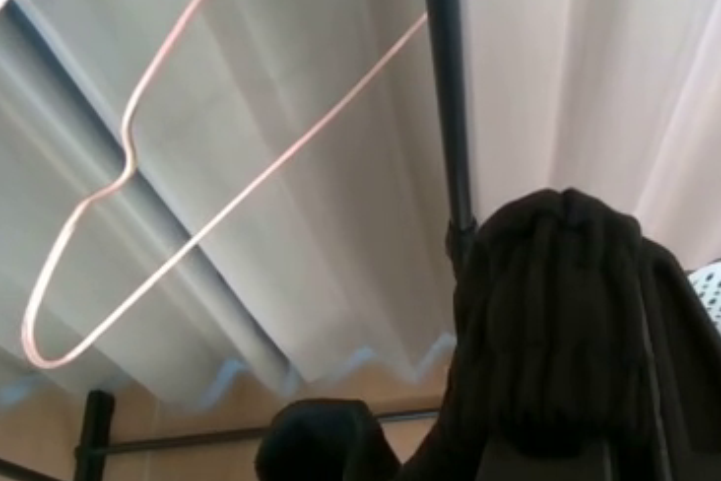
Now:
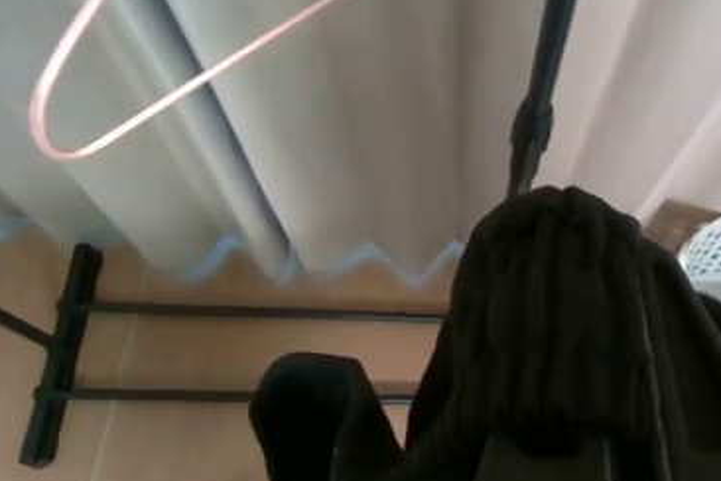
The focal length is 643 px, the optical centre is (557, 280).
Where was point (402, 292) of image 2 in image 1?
[400, 390]
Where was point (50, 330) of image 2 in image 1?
[69, 479]
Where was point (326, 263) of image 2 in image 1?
[324, 371]
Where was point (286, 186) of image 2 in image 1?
[274, 311]
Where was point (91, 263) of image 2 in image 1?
[104, 408]
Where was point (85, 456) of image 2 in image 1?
out of view
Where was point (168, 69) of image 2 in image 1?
[151, 228]
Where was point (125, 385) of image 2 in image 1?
out of view
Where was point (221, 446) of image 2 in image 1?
out of view
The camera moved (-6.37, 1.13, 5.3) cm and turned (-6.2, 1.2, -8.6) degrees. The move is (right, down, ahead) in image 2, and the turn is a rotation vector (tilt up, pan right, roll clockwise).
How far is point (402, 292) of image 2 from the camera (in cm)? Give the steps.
In image 1: (400, 390)
Lens distortion: small
With the camera's turn undone = (400, 390) rotated by (6.2, -1.2, 8.6) degrees = (378, 295)
Parallax in x = 378 − 402 = -24 px
Pixels from centre = 378 − 557 = -179 px
Depth = (focal length × move right − pixels from centre × move ahead) / parallax = (643 × (-6.37) − (-179) × 5.3) / (-24) = (-4095.91 − (-948.7)) / (-24) = -3147.21 / (-24) = 131.1 cm
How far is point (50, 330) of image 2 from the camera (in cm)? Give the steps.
In image 1: (69, 479)
Lens distortion: too large to triangulate
Depth by eye ≈ 118.8 cm
